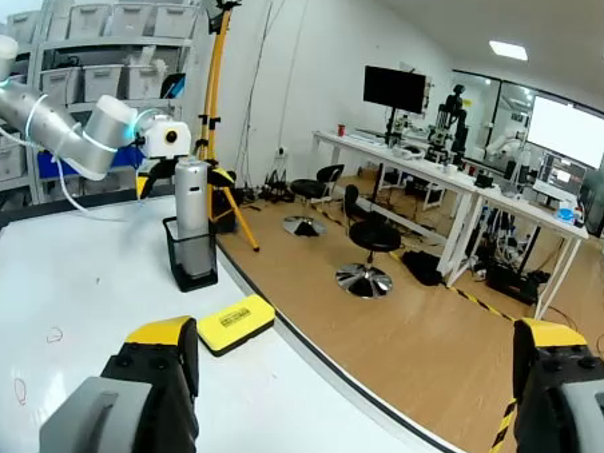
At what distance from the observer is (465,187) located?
1519mm

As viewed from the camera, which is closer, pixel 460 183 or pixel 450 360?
pixel 450 360

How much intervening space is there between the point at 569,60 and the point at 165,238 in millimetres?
4922

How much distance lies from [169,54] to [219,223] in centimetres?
144.1

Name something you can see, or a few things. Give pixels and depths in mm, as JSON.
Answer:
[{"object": "eraser", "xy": [234, 322], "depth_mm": 356}]

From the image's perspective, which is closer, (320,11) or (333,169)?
(333,169)

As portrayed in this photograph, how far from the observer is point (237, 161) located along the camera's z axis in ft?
9.02

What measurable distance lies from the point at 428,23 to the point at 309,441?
4.79 meters

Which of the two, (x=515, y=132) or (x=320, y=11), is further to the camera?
(x=320, y=11)

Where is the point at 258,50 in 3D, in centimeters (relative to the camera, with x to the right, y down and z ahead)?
(-49.5, -167.1, 232.8)

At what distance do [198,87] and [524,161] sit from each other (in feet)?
10.16

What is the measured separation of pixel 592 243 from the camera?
2.73m

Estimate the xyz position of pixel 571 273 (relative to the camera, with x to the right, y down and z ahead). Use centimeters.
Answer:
(282.5, 60.9, 196.1)

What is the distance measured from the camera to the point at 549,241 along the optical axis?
2.76 meters

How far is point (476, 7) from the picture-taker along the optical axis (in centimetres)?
209.4

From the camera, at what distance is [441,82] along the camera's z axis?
4585 mm

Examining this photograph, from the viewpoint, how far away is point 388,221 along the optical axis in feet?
8.97

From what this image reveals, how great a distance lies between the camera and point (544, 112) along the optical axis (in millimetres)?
1260
